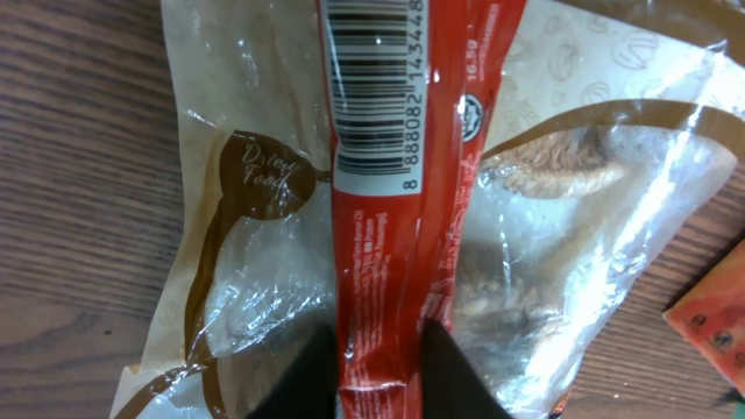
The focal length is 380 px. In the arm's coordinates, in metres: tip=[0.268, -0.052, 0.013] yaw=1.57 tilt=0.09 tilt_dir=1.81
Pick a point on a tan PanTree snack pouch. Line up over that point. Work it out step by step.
Tan PanTree snack pouch: pixel (614, 149)
Spot straight below the gripper: (370, 344)
Offset right in the image: about 0.064 m
Offset up in the image: about 0.044 m
Image right, in the arm's axes = (cos(yaw), sin(yaw)) = (cos(1.57), sin(1.57)) = (0.001, 1.000)
Image up, in the arm's axes = (-sin(yaw), cos(yaw)) = (-1.000, 0.001)
Move = offset right * image right + offset up * image up = 0.064 * (0.001, 1.000) + 0.044 * (-1.000, 0.001) = (-0.044, 0.064) m
New position = tip + move = (0.268, -0.052) + (-0.044, 0.064) = (0.224, 0.012) m
Length of the move = sqrt((-0.044)^2 + 0.064^2) = 0.078 m
Lined up before the move (within 0.02 m)? 0.078 >= 0.02, so no
